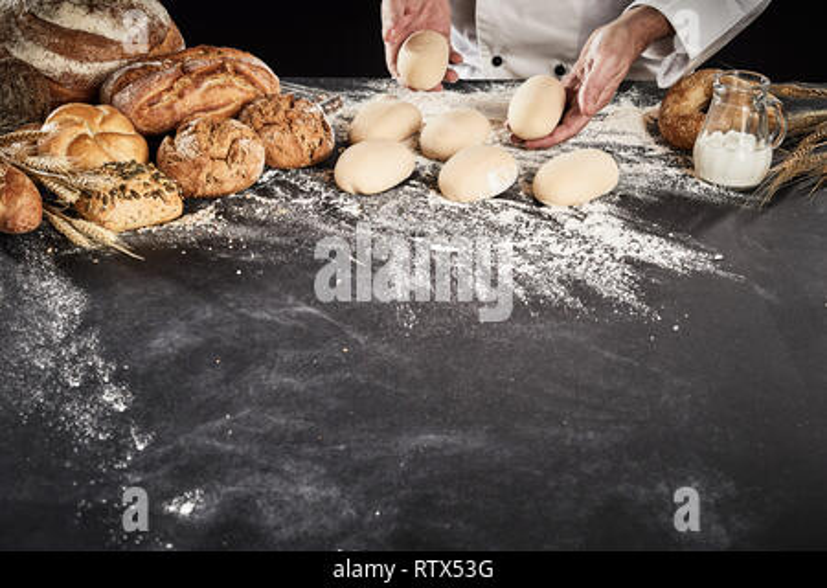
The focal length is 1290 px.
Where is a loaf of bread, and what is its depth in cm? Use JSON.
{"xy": [188, 87], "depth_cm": 141.8}
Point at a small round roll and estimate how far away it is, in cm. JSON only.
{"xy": [212, 158], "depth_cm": 135.1}
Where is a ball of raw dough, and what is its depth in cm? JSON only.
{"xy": [576, 179], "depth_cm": 133.7}
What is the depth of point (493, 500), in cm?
100.1
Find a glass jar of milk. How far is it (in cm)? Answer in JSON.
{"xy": [739, 131], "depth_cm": 137.5}
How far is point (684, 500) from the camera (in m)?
1.00
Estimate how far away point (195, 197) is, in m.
1.37
